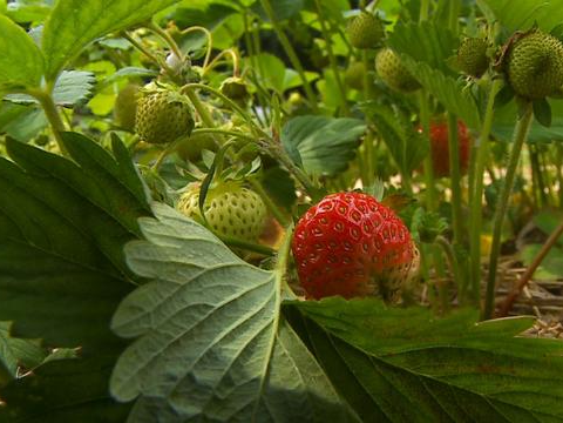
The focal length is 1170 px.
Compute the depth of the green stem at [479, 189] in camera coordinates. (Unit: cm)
around 41.7 cm
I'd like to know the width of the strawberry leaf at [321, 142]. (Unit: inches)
around 1.1 in
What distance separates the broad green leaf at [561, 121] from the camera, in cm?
around 44.7 cm
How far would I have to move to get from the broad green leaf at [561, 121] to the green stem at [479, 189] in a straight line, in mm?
around 53 mm
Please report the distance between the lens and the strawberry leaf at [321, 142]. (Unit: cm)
around 44.4 cm
